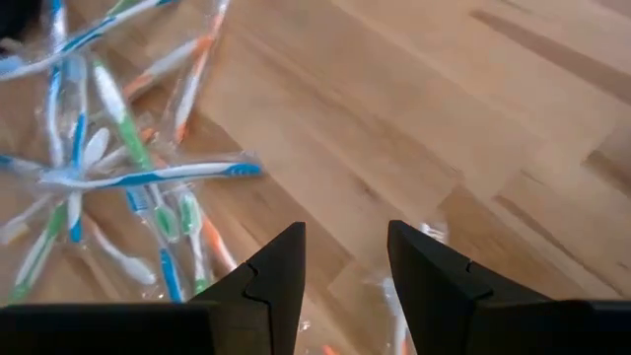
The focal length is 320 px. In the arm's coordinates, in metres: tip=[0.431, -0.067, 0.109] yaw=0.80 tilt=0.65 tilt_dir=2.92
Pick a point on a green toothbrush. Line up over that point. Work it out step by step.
Green toothbrush: pixel (37, 254)
Spot straight below the gripper: (398, 233)
Offset right in the image ≈ -0.319 m
Offset up in the image ≈ -0.022 m
Image right, in the arm's axes = (cos(yaw), sin(yaw)) = (cos(0.80), sin(0.80)) = (0.697, 0.717)
Image up, in the arm's axes = (-sin(yaw), cos(yaw)) = (-0.717, 0.697)
Move = offset right × image right + offset up × image up = -0.319 × (0.697, 0.717) + (-0.022) × (-0.717, 0.697) = (-0.207, -0.244) m
Target = tip + move = (0.431, -0.067) + (-0.207, -0.244) = (0.224, -0.311) m
Length of the move = √((-0.207)² + (-0.244)²) = 0.320 m
Lined up before the move (within 0.02 m)? 0.320 ≥ 0.02, so no
